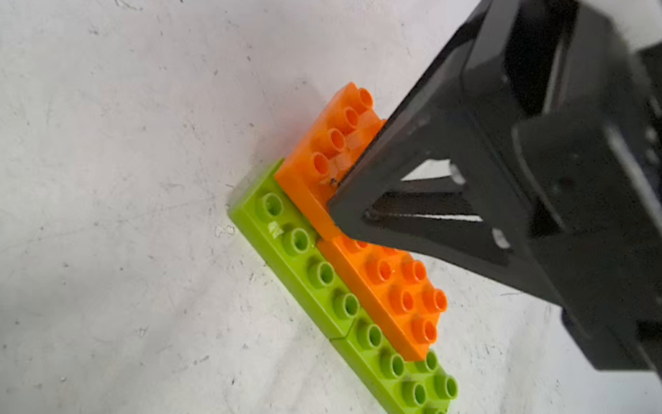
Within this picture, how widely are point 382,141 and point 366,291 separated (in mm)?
67

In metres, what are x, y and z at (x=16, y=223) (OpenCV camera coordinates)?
(-0.085, 0.004, 0.119)

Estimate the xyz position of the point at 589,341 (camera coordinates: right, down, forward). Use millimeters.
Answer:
(50, 25, 107)

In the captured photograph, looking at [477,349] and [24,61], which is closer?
[24,61]

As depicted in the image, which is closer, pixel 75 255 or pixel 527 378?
pixel 75 255

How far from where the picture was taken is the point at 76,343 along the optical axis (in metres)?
0.124

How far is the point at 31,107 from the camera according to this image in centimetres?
12.8

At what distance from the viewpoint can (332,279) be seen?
183 millimetres

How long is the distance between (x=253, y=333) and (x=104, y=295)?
5.5 centimetres

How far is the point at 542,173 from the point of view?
0.081m

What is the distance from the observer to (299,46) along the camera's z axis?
0.736 ft

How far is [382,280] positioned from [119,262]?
0.096m

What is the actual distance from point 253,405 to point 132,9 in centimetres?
13.5

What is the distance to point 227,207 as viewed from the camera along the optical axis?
0.568ft

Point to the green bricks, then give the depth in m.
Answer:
(296, 239), 0.180 m

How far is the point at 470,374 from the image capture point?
26.2 cm

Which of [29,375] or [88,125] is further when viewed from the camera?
[88,125]

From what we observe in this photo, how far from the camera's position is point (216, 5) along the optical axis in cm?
19.2
